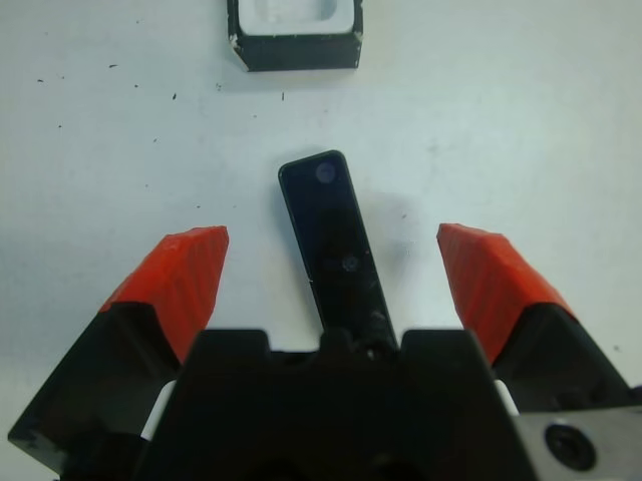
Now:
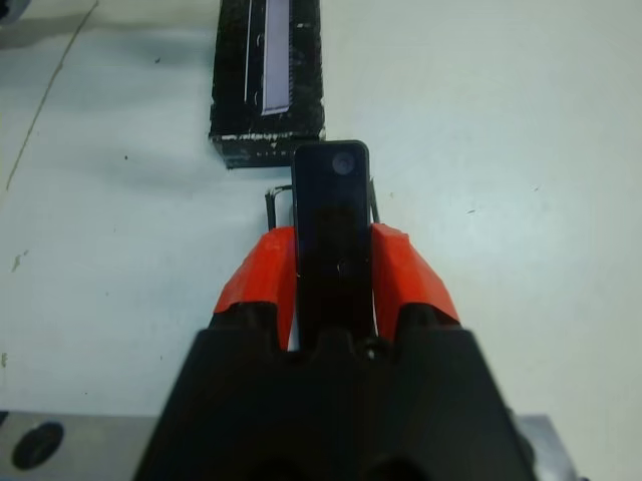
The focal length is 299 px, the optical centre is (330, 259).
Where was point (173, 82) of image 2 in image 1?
out of view
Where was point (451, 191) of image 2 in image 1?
out of view
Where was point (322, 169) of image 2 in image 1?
moved
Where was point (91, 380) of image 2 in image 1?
[51, 18]
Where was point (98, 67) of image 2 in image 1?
out of view
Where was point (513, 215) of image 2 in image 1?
out of view
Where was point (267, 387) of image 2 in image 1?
on the gripper
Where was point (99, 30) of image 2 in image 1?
out of view
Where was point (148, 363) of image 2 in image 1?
[104, 0]
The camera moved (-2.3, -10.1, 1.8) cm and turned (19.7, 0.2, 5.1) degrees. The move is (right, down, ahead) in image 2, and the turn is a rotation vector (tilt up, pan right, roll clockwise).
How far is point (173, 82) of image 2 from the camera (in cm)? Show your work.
In image 1: out of view, so can't triangulate
Estimated depth ≈ 17.1 cm
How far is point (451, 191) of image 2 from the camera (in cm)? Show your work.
In image 1: out of view, so can't triangulate
Estimated depth ≈ 15.2 cm
